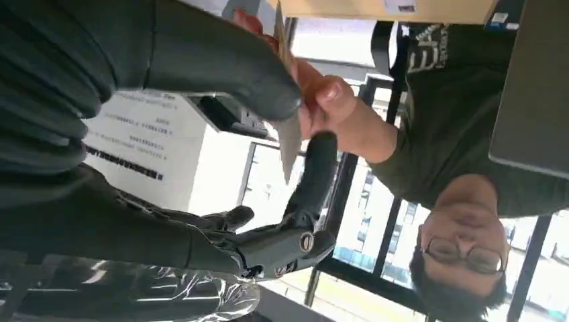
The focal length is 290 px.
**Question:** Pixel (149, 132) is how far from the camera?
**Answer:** About 324.1 cm from the camera.

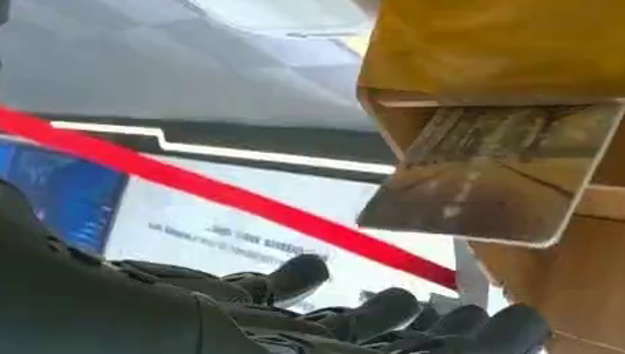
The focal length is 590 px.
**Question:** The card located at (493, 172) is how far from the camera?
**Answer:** About 12.5 cm from the camera.

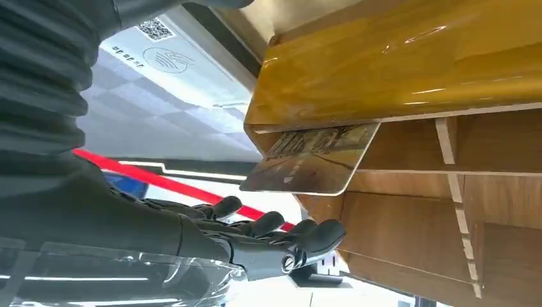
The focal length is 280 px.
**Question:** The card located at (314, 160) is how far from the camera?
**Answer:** About 11.3 cm from the camera.

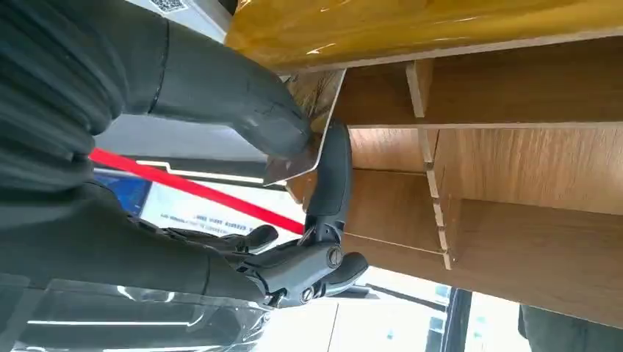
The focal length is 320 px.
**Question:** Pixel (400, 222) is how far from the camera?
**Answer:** About 23.5 cm from the camera.

